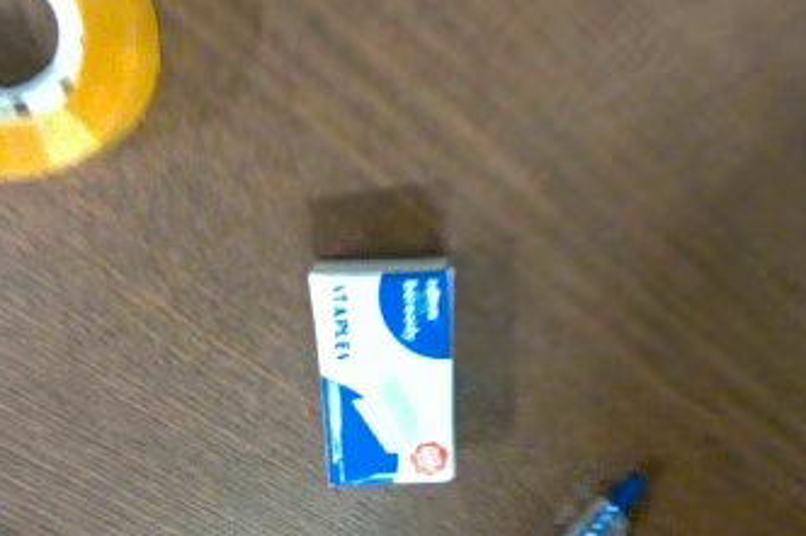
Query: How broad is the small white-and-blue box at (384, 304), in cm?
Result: approx. 2.9 centimeters
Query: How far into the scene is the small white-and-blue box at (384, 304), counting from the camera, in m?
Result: approx. 0.171 meters
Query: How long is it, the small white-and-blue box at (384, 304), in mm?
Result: approx. 53 millimeters
